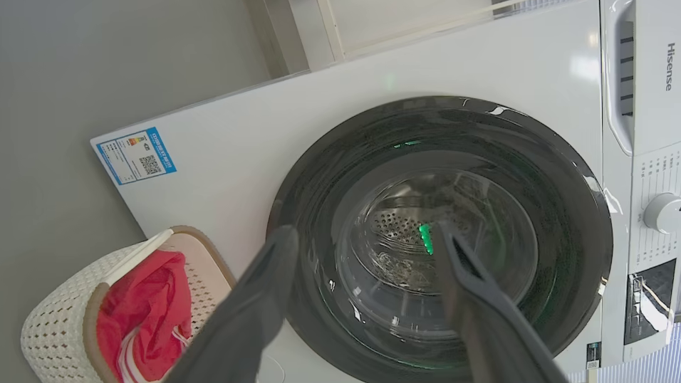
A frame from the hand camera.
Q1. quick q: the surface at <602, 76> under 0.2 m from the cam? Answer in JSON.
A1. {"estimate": false}

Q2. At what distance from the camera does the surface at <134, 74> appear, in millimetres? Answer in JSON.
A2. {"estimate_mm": 575}

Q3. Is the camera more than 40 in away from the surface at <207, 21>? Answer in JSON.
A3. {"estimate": false}

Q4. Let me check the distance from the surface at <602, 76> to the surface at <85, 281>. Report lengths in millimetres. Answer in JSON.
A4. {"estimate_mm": 611}

